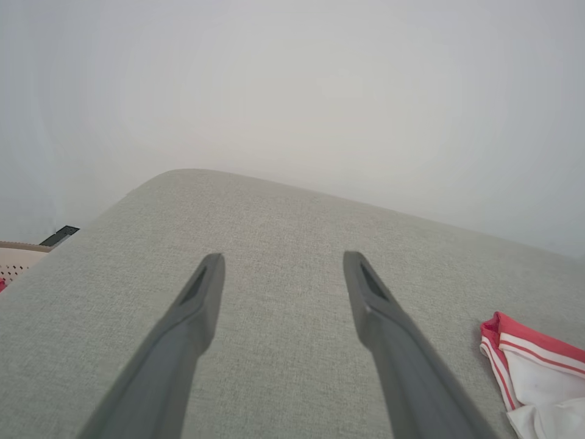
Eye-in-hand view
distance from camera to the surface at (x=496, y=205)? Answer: 698 mm.
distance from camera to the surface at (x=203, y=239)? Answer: 357 mm.
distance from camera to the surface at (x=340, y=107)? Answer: 612 mm.
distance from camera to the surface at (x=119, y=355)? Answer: 227 mm.
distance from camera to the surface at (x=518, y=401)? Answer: 254 mm.
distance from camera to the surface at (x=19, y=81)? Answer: 617 mm.
